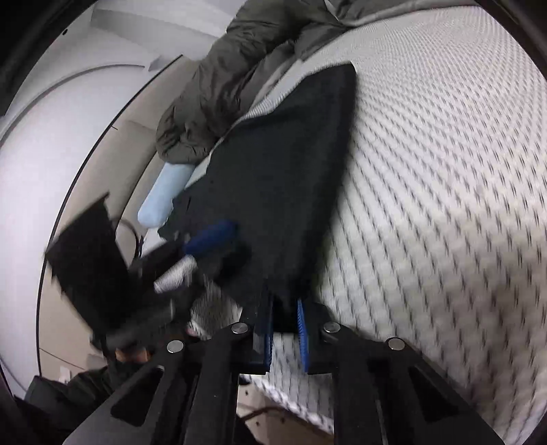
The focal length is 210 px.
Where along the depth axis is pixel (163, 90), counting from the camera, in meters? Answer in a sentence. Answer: It's about 1.237 m away.
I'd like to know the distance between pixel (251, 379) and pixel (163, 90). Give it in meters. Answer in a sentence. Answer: I get 1.967 m.
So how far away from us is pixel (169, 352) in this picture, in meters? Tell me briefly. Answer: Estimated at 0.061 m.
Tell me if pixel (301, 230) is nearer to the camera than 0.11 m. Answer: No.
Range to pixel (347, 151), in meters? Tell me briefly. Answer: Looks like 0.157 m.
